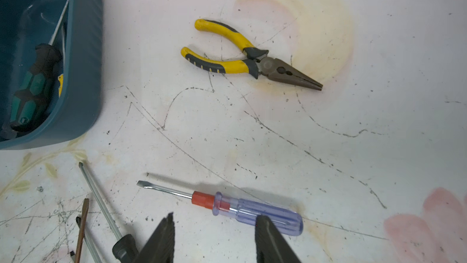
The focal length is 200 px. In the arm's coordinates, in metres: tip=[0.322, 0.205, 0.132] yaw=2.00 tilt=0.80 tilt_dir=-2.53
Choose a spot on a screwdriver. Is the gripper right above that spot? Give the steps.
Screwdriver: at (242, 209)
Where the gripper would land: (232, 206)
Gap right in the picture ≈ 0.009 m
Gap up in the picture ≈ -0.002 m
Picture right, in the arm's axes = (cos(yaw), sin(yaw)) = (cos(2.00), sin(2.00)) = (-0.416, 0.909)
Picture up, in the arm's axes = (-sin(yaw), cos(yaw)) = (-0.909, -0.416)
Move = gap right * picture right + gap up * picture up = 0.009 * (-0.416, 0.909) + (-0.002) * (-0.909, -0.416) = (-0.002, 0.009) m
Target = tip + move = (0.322, 0.205) + (-0.002, 0.009) = (0.320, 0.214) m
Distance to move = sqrt((-0.002)^2 + 0.009^2) = 0.009 m
Lined up (within 0.02 m)? 0.009 < 0.02, so yes
